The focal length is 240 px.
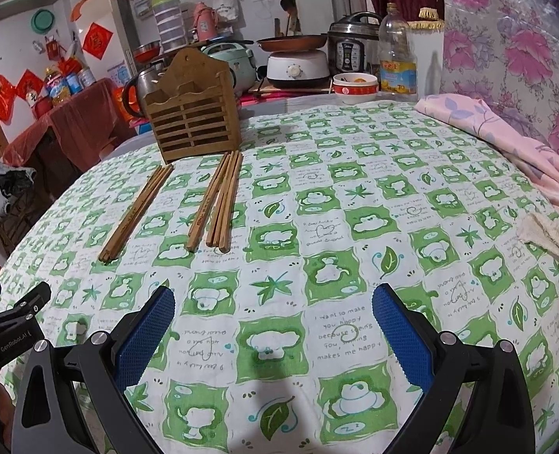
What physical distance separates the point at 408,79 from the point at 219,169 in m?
0.54

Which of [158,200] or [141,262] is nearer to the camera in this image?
[141,262]

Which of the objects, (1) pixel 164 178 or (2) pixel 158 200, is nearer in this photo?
(2) pixel 158 200

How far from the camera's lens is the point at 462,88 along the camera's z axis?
384mm

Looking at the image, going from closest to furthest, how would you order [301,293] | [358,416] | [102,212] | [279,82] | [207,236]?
[358,416]
[301,293]
[207,236]
[102,212]
[279,82]

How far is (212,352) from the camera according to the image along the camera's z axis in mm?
138

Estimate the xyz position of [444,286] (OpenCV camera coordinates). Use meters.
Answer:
(0.122, 0.045, 0.144)

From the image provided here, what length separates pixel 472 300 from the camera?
0.13 metres

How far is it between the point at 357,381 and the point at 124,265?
23.1 centimetres

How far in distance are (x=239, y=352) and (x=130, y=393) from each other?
0.09 metres

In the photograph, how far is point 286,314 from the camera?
15.5 cm

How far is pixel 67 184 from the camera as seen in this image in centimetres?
164.9

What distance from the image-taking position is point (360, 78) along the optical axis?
1.751ft

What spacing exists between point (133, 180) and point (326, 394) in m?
0.41

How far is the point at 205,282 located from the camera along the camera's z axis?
0.18 m

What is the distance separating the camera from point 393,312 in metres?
0.09

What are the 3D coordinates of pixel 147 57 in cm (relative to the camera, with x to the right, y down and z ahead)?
(-109.3, -139.7, 140.4)

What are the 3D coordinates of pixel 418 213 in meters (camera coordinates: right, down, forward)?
(0.133, -0.012, 0.204)

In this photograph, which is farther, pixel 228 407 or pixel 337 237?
pixel 337 237

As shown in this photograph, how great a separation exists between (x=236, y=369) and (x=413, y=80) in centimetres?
70.1

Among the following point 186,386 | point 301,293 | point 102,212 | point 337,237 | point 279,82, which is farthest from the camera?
point 279,82

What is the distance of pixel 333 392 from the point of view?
0.11m

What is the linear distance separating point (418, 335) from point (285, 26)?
2.41 m
